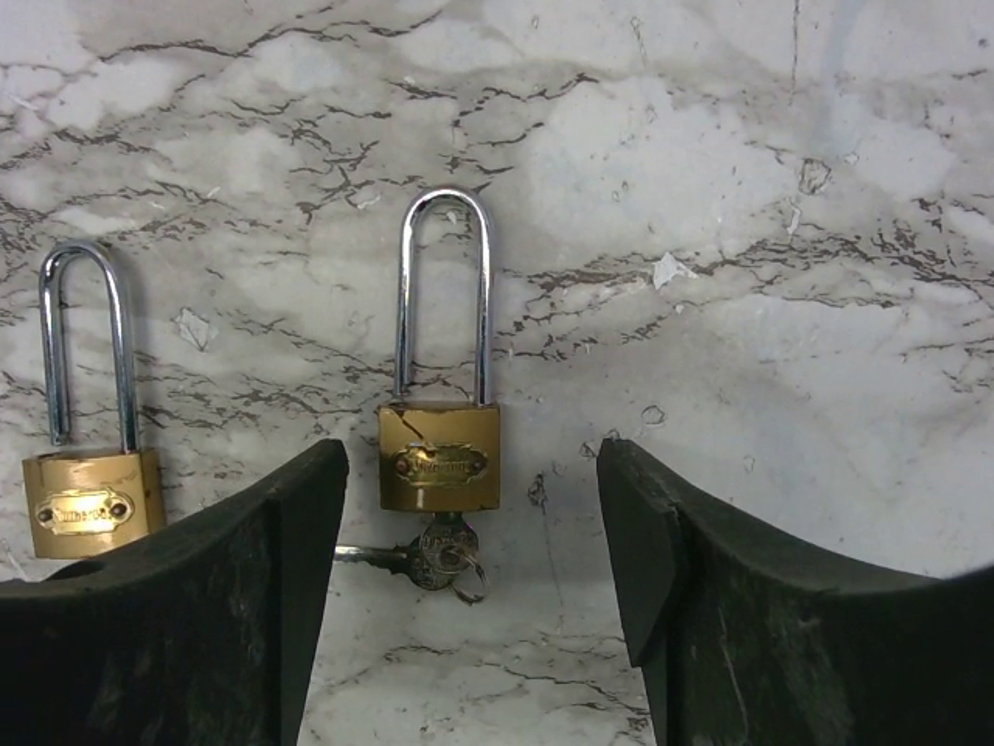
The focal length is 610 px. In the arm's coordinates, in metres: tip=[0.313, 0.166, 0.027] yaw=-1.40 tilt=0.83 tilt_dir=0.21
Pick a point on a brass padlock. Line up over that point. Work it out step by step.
Brass padlock: at (440, 446)
Where the gripper would land: (471, 450)
Error right in the image ≈ -0.008 m
Error up in the image ≈ 0.000 m
Image right, in the arm's axes = (cos(yaw), sin(yaw)) = (cos(-1.40), sin(-1.40)) = (0.170, -0.985)
Image up, in the arm's axes = (-sin(yaw), cos(yaw)) = (0.985, 0.170)
Move = error right × image right + error up × image up = -0.008 × (0.170, -0.985) + 0.000 × (0.985, 0.170) = (-0.001, 0.008) m
Target = tip + move = (0.313, 0.166) + (-0.001, 0.008) = (0.312, 0.174) m
Distance to move = √((-0.001)² + 0.008²) = 0.008 m
Lined up before moving (within 0.02 m)? 0.008 < 0.02, so yes
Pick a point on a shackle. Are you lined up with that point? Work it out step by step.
Shackle: at (429, 198)
Where the gripper would land: (471, 450)
Error right in the image ≈ -0.011 m
Error up in the image ≈ 0.062 m
Image right, in the arm's axes = (cos(yaw), sin(yaw)) = (cos(-1.40), sin(-1.40)) = (0.170, -0.985)
Image up, in the arm's axes = (-sin(yaw), cos(yaw)) = (0.985, 0.170)
Move = error right × image right + error up × image up = -0.011 × (0.170, -0.985) + 0.062 × (0.985, 0.170) = (0.059, 0.021) m
Target = tip + move = (0.313, 0.166) + (0.059, 0.021) = (0.372, 0.187) m
Distance to move = √(0.059² + 0.021²) = 0.063 m
Lined up (within 0.02 m)? 0.063 ≥ 0.02, so no
